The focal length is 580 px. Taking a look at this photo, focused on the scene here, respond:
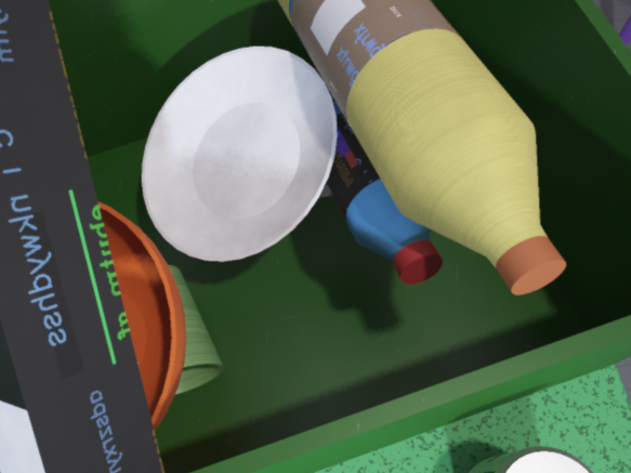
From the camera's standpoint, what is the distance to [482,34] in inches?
21.60

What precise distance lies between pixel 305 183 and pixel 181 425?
0.248m

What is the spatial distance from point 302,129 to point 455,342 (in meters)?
0.239

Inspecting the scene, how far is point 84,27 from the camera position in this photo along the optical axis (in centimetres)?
49.2

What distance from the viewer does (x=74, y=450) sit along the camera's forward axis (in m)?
0.229

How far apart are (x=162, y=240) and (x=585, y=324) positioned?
0.408 m

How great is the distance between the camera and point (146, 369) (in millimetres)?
400

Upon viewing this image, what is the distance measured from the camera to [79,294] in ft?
0.768

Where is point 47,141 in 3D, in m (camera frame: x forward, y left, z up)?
(0.226, 0.106, 0.038)

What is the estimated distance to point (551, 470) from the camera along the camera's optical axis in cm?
39.2

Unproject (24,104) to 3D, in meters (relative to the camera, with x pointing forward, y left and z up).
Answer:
(0.220, 0.112, 0.051)

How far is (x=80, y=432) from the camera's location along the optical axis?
231 millimetres

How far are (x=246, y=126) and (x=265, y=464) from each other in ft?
0.963

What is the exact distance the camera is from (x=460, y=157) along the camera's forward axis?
1.035ft

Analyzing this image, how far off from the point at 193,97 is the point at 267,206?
0.125 meters

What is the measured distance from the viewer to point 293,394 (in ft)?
1.710

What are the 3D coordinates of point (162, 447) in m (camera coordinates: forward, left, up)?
(0.504, 0.136, -0.188)
